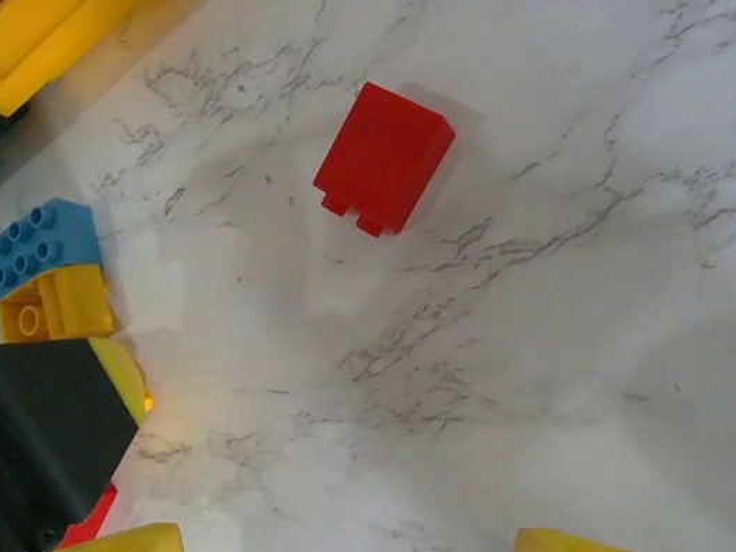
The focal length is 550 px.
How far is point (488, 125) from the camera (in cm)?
17.9
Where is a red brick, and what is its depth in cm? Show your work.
Pixel: (384, 158)
Edge pixels: (355, 212), (414, 102)
Apparent size = √((414 - 355)² + (212 - 102)²) = 125 px
Actual size ≈ 3.9 cm
Distance from the camera = focal length × actual size / apparent size = 550 × 3.9 / 125 = 17.2 cm
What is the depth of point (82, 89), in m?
0.264
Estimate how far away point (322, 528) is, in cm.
20.2
